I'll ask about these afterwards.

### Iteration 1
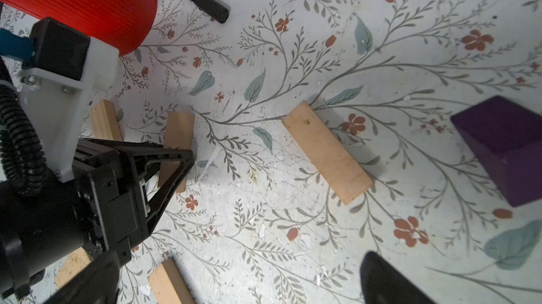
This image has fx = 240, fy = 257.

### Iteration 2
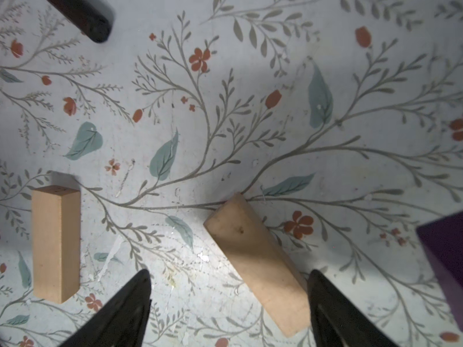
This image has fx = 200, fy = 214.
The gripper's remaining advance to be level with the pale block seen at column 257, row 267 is 1 centimetre.
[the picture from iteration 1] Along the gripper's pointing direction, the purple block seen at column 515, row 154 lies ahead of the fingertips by 4 centimetres.
